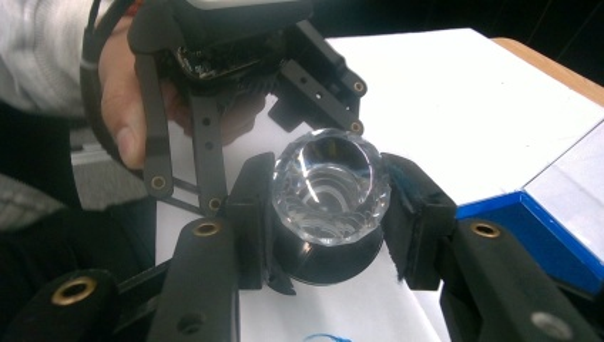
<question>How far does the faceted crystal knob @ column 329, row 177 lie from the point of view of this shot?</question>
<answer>9.2 cm</answer>
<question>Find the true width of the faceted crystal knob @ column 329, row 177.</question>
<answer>3.4 cm</answer>
